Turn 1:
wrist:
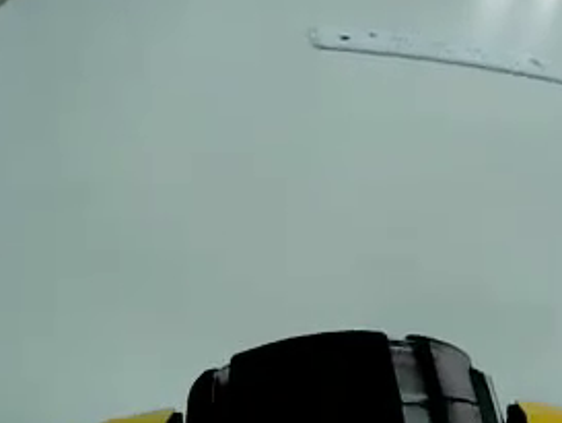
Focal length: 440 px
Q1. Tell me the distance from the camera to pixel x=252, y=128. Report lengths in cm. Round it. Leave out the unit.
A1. 27

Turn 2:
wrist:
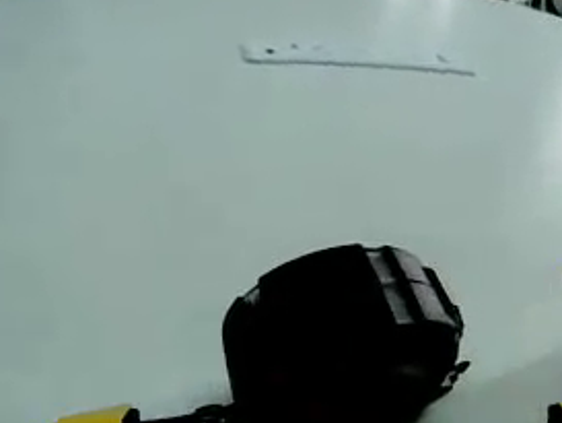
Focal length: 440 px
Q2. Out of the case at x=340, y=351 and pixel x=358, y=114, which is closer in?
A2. case at x=340, y=351

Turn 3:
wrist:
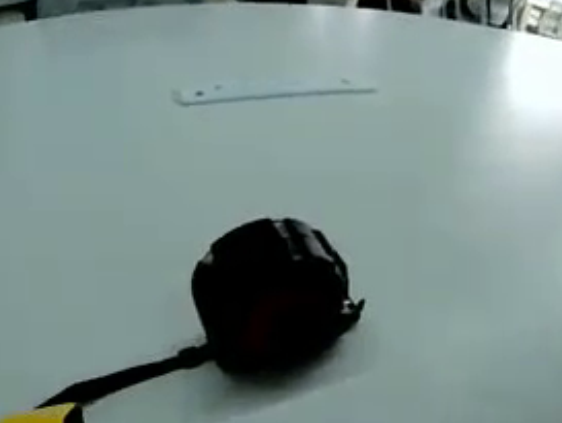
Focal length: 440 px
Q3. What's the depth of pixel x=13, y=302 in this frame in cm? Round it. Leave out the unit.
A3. 27

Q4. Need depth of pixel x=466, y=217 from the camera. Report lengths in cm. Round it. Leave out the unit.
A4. 38

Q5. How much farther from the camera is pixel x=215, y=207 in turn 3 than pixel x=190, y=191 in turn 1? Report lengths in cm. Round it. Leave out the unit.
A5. 13

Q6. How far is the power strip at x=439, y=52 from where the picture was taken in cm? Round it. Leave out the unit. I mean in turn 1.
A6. 37

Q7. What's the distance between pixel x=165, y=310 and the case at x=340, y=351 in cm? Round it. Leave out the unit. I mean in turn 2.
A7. 11

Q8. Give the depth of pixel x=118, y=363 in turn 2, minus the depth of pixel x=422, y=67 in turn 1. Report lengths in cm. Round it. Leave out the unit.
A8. -16

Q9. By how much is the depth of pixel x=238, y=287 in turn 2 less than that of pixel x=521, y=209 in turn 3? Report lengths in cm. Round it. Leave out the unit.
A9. 17

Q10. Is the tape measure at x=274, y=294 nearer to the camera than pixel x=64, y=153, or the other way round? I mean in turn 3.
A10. tape measure at x=274, y=294

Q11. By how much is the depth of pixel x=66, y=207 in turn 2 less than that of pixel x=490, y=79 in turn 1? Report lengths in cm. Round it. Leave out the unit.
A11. 9

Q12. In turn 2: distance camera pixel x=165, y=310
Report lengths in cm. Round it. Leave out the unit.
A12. 21

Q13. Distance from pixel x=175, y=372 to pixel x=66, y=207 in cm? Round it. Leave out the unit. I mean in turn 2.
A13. 13

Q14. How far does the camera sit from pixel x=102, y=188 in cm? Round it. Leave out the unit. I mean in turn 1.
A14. 24

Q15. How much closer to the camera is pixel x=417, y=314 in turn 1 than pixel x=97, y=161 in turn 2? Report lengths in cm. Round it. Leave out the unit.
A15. 10

